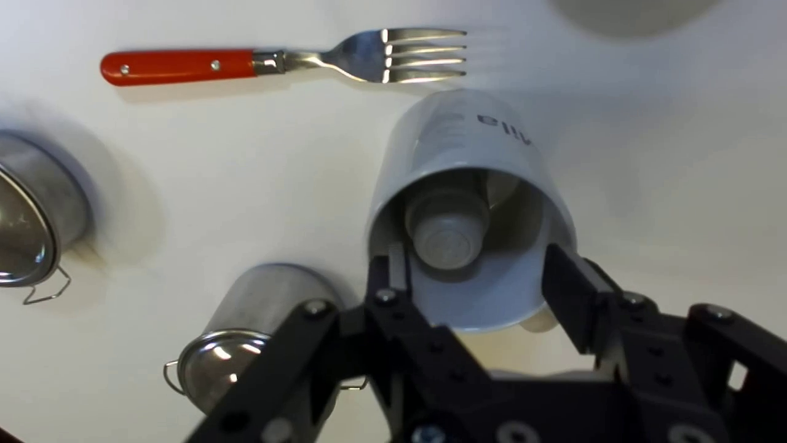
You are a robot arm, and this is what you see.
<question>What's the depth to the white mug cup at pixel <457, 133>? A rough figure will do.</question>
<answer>19 cm</answer>
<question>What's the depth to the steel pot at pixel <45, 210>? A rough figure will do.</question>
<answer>26 cm</answer>
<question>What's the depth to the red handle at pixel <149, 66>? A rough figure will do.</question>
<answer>24 cm</answer>
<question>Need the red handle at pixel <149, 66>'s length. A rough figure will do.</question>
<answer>8 cm</answer>
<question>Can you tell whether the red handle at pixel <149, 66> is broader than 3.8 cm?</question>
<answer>no</answer>
